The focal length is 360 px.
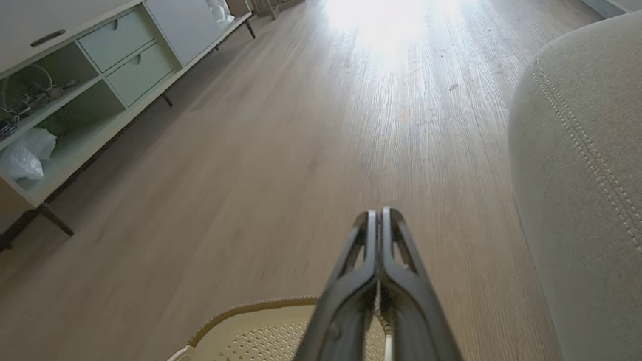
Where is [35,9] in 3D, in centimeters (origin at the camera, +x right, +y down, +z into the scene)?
(-114.1, -68.8, 157.1)

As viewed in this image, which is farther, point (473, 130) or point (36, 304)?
point (36, 304)

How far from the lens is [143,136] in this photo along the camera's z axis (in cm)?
181.5

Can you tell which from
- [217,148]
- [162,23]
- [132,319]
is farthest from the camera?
[162,23]

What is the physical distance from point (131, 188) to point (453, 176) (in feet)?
3.73

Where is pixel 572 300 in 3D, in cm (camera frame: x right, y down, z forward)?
(21.5, 10.4, 29.0)

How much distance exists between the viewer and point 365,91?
1272 mm

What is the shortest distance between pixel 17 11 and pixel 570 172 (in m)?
1.95

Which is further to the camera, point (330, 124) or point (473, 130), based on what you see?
point (330, 124)

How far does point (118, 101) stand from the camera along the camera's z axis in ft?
4.94

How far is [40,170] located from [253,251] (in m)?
0.84

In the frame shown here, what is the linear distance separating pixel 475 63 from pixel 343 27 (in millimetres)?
1054

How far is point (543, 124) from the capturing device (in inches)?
13.98

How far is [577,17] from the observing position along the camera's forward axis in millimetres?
1081

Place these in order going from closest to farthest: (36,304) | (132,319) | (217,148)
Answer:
(132,319), (36,304), (217,148)

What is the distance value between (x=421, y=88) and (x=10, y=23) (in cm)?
155.6

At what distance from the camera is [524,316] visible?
51.0 centimetres

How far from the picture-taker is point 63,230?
128.9 centimetres

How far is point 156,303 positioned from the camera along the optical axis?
87.3cm

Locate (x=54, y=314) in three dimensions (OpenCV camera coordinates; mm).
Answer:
(-652, 331, 1004)

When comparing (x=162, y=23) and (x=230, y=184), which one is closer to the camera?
(x=230, y=184)

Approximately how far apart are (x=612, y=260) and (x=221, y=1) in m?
2.41

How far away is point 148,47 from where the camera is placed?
166.4cm
